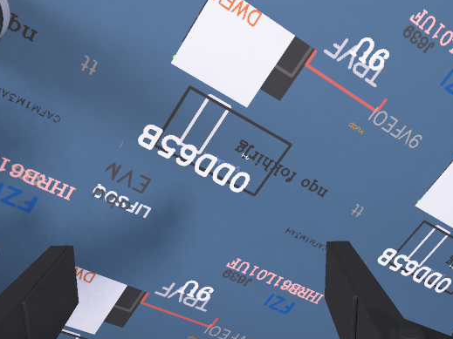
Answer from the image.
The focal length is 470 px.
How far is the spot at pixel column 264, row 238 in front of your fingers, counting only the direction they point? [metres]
0.226 m
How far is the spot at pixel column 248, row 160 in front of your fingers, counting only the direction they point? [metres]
0.206 m
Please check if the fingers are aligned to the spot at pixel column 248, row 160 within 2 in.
Yes
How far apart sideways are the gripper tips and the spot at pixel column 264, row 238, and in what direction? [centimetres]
Right 3.6 cm
